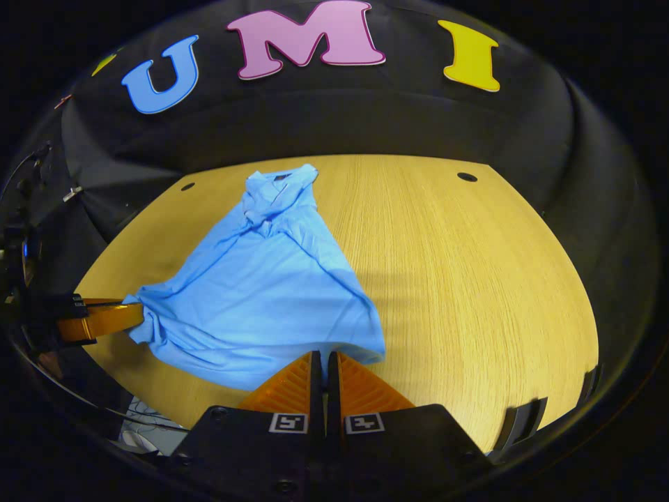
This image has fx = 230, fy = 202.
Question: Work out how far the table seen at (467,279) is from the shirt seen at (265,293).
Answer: 24.3 centimeters

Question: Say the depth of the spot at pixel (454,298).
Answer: 21.8 centimeters

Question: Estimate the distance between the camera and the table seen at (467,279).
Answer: 23.5 centimeters

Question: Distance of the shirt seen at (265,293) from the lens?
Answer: 24.8 centimeters

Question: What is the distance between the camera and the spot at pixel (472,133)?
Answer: 46.7 centimeters

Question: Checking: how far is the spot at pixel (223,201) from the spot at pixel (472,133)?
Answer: 70.2 centimeters

